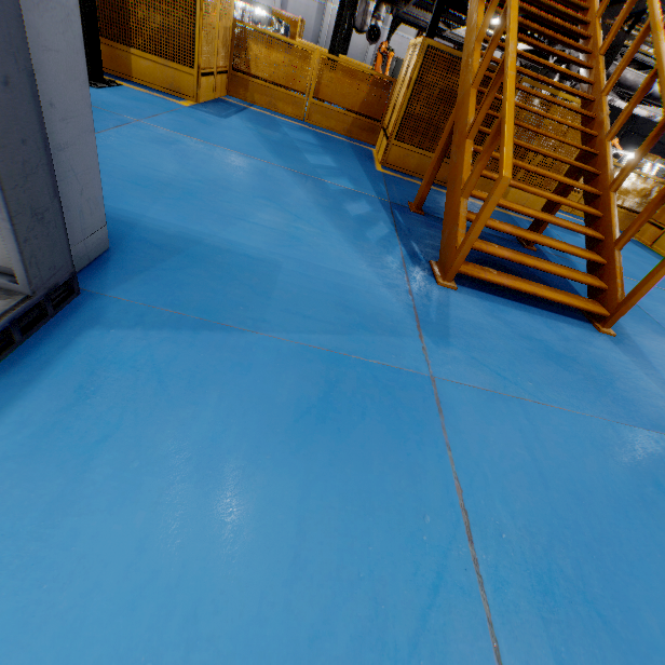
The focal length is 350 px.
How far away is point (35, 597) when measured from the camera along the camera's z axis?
1156 mm

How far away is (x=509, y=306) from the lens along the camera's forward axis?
12.9ft

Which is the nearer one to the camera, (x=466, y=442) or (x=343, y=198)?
(x=466, y=442)

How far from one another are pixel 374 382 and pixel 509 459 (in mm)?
972

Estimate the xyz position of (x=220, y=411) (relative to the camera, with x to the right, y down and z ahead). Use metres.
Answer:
(-0.60, 0.43, 1.87)

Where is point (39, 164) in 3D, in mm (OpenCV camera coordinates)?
(-1391, -798, 1648)

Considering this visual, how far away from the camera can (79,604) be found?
117cm

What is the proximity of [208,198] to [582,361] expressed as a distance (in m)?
4.28

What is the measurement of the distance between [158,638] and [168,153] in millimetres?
4969

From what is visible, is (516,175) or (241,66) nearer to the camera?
(516,175)

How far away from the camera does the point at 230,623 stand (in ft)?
4.07

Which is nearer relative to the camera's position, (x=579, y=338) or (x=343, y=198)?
(x=579, y=338)

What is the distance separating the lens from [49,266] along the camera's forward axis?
6.19 ft

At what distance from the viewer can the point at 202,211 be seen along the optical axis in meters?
3.56

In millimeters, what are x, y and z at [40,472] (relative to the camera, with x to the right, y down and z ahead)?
(-1192, 570, 1427)

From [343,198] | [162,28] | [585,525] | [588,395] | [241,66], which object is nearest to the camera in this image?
[585,525]

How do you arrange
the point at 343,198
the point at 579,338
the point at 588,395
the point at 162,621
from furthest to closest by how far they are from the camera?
1. the point at 343,198
2. the point at 579,338
3. the point at 588,395
4. the point at 162,621

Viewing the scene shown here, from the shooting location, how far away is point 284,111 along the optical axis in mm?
8818

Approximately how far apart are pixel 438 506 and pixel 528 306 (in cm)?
314

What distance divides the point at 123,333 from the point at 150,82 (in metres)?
7.37

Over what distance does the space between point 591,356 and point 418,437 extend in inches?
104

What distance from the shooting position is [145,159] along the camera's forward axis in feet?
13.6

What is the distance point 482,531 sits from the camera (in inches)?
69.7
